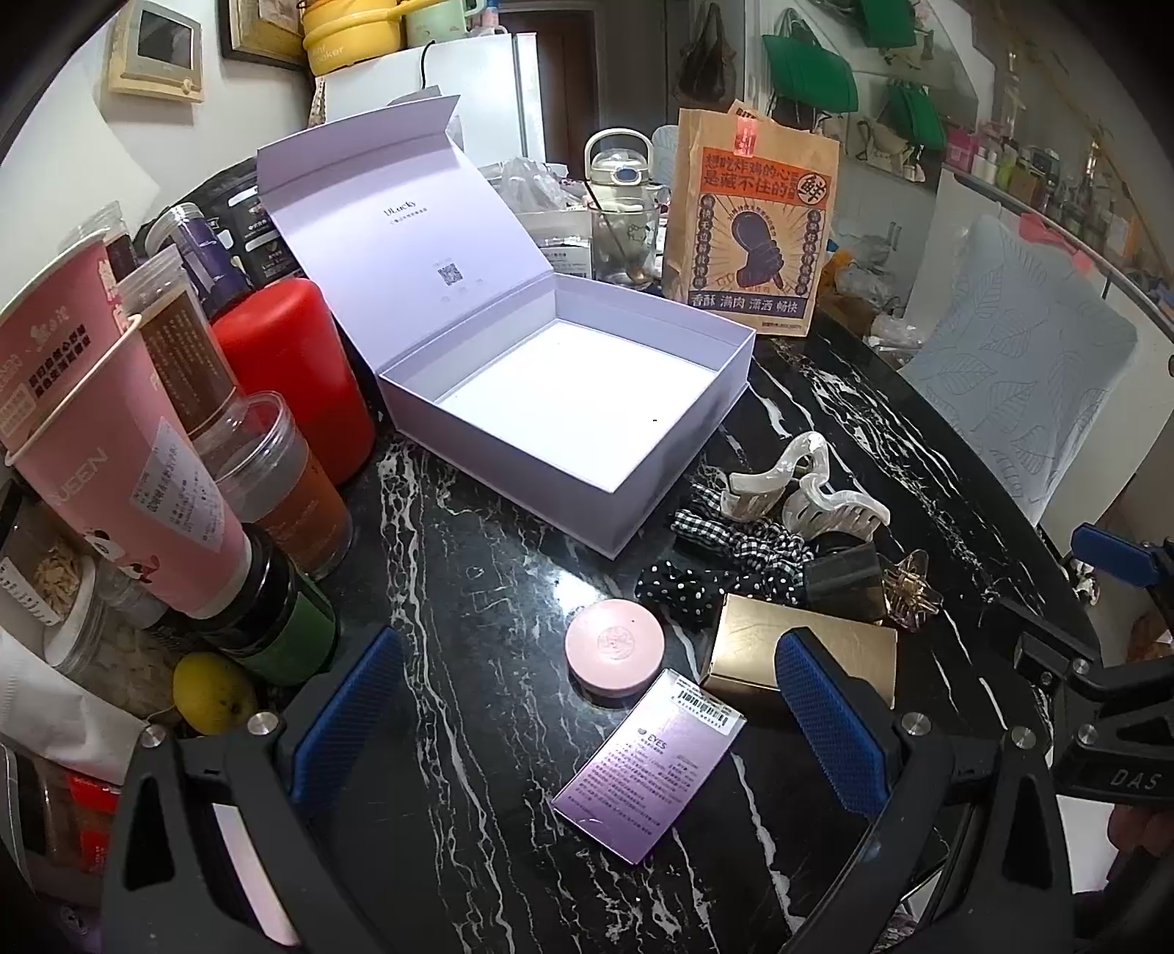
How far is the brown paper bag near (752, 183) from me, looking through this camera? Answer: About 12.5 in.
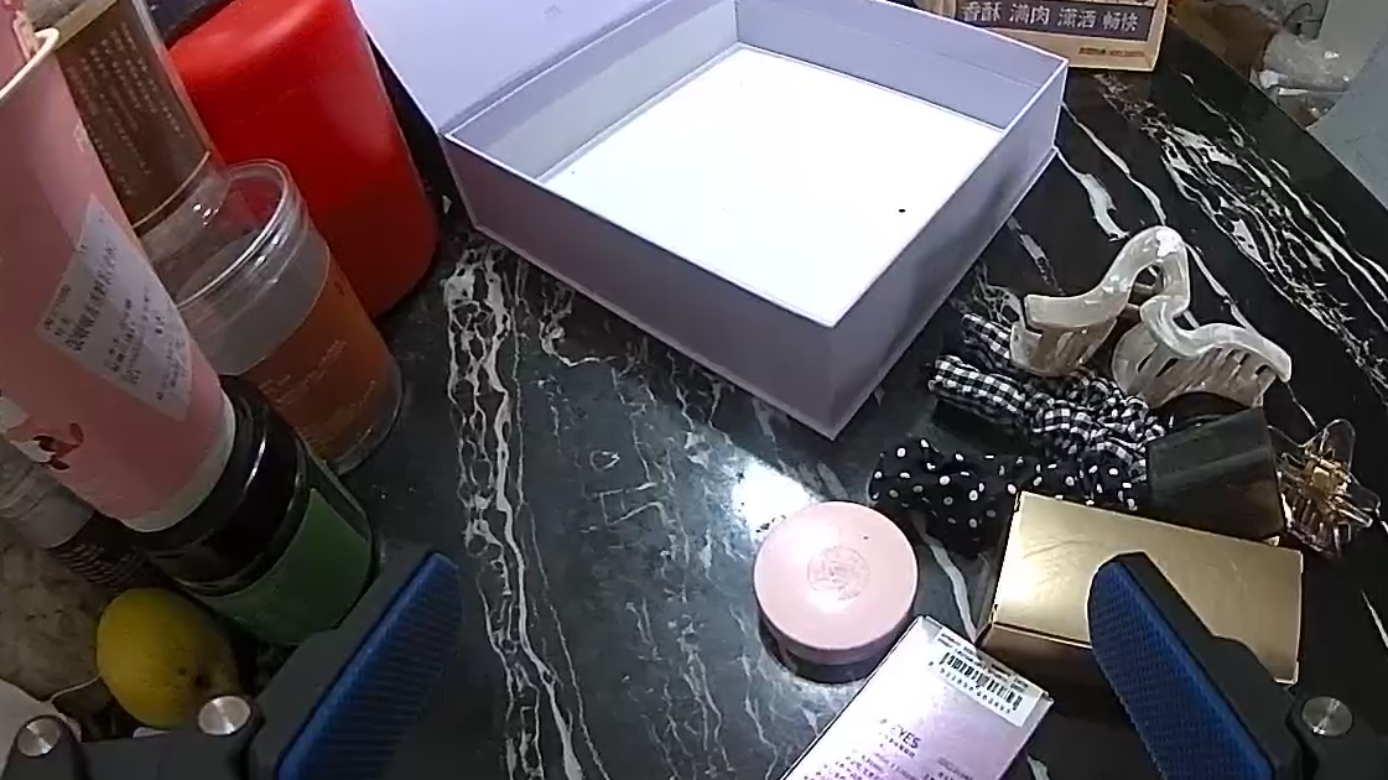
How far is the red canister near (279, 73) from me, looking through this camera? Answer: About 9.3 in.
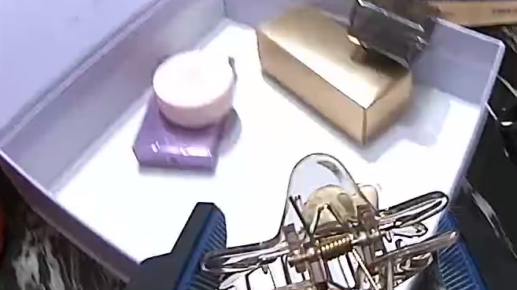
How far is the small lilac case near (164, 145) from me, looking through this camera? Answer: About 10.9 in.
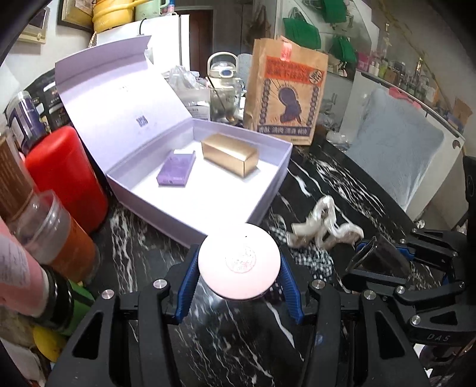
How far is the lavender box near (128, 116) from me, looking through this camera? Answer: About 10.0 in.
